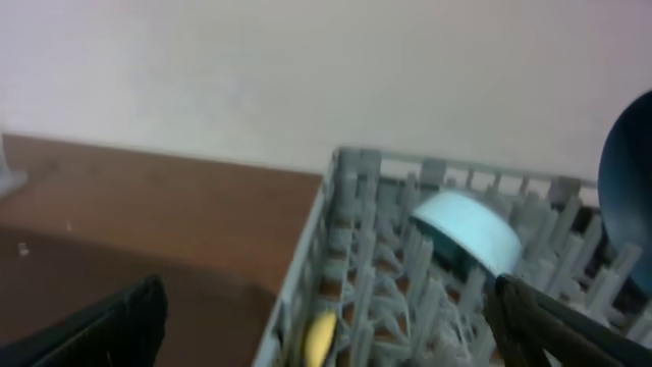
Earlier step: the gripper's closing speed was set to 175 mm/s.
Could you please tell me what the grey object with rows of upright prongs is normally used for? Holding dishes while they dry
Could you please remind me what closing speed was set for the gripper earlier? 175 mm/s
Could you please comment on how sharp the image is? Blurry and low in detail
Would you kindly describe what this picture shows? A blurry view of a grey rack with upright prongs on a brown surface, holding a light blue item and a small yellow item, with a pale wall behind and dark gripper fingers at the lower edges.
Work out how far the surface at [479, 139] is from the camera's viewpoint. ~57 centimetres
